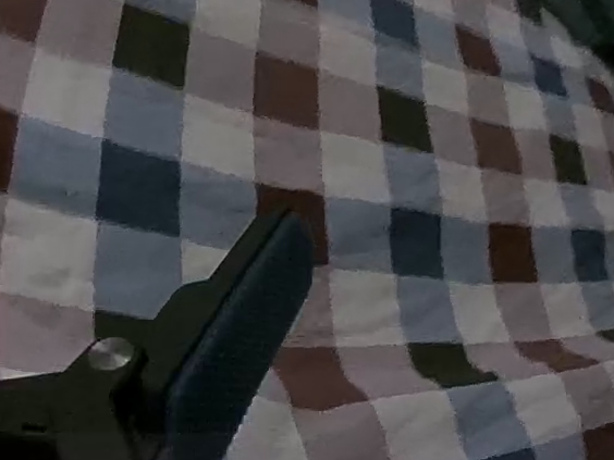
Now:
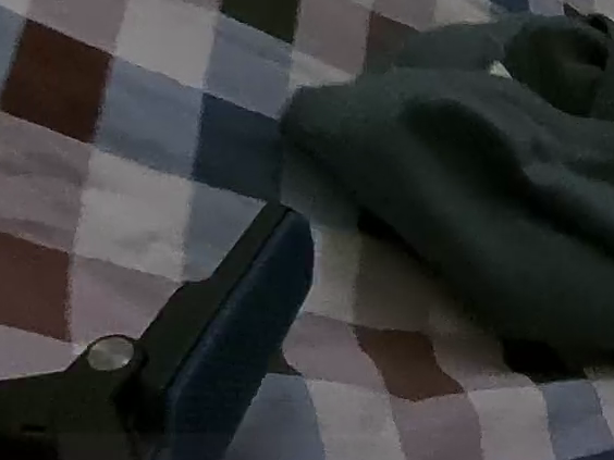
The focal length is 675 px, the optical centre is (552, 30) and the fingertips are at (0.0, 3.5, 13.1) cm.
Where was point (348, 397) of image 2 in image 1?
[260, 406]
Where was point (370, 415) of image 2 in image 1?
[277, 423]
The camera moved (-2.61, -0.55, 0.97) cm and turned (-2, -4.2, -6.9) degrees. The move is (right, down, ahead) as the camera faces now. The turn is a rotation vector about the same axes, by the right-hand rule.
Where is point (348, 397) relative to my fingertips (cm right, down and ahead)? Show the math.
Match in image 1: (260, 406)
Lens distortion: too large to triangulate
Estimated depth ≈ 13.1 cm
Right of the camera ≈ -4.6 cm
Down from the camera ≈ 8.3 cm
Offset = (right, down, depth) − fingertips = (-4.6, 8.3, 13.1) − (0.0, 3.5, 13.1) = (-4.6, 4.8, 0.0) cm
Between the fingers? no
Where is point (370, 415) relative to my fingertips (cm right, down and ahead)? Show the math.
Match in image 1: (277, 423)
Lens distortion: too large to triangulate
Estimated depth ≈ 13.2 cm
Right of the camera ≈ -4.2 cm
Down from the camera ≈ 8.8 cm
Offset = (right, down, depth) − fingertips = (-4.2, 8.8, 13.2) − (0.0, 3.5, 13.1) = (-4.2, 5.3, 0.1) cm
Between the fingers? no
